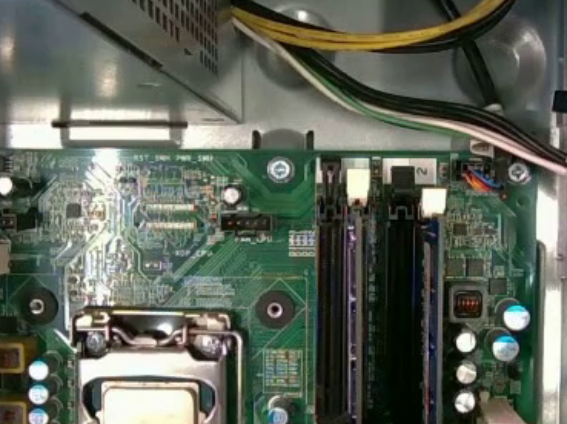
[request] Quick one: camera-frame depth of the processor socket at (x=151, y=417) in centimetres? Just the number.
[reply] 19
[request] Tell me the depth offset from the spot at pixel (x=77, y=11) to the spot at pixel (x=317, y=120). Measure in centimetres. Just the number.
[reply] 12
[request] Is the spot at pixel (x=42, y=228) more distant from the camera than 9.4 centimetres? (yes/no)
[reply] yes
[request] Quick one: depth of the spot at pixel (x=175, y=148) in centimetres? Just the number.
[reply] 19
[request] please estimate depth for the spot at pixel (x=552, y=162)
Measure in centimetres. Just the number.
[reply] 17
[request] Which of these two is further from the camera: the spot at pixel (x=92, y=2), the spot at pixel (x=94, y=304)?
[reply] spot at pixel (x=94, y=304)
